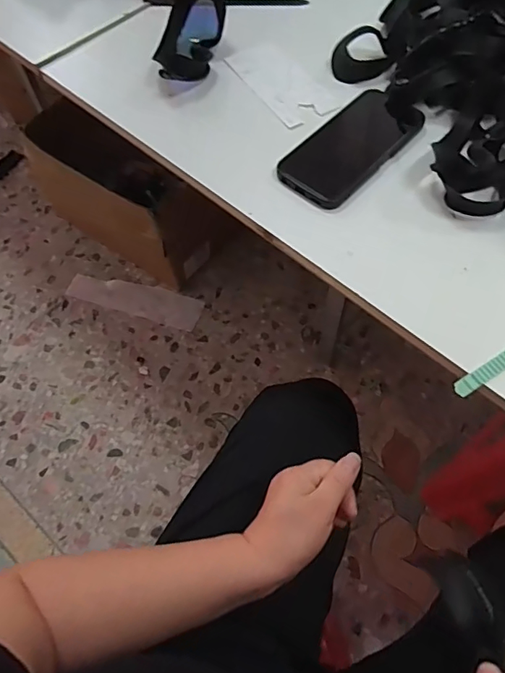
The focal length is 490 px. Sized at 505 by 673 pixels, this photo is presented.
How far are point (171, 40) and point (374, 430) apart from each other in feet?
2.91

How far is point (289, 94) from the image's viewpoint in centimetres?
54.9

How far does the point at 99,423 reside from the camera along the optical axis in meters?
1.17

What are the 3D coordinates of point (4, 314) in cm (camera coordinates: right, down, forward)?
(-64.9, -5.8, 131.0)

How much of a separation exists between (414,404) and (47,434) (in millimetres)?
874

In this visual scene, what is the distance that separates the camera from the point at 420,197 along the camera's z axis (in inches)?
18.41

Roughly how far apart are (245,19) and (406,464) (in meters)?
0.91

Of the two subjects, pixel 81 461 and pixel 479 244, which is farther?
pixel 81 461

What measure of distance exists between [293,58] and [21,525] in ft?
3.39

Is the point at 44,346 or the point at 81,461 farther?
the point at 44,346

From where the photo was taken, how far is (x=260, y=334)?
1.25 m

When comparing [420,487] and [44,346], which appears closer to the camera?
[420,487]

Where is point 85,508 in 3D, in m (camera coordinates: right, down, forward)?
(-0.360, 0.372, 1.086)

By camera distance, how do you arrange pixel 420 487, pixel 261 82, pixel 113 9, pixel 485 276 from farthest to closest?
pixel 420 487, pixel 113 9, pixel 261 82, pixel 485 276

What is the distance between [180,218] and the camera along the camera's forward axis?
3.902 feet

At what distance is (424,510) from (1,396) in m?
1.01

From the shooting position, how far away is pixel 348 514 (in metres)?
0.43

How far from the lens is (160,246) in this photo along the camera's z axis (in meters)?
1.17

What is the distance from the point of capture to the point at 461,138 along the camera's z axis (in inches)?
19.61

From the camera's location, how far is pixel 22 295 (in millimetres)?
1334

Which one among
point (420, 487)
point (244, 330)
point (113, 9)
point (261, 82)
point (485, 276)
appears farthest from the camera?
point (244, 330)

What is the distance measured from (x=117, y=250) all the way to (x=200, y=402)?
50.7 centimetres

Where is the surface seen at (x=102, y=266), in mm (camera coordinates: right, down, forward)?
(-412, -192, 1361)
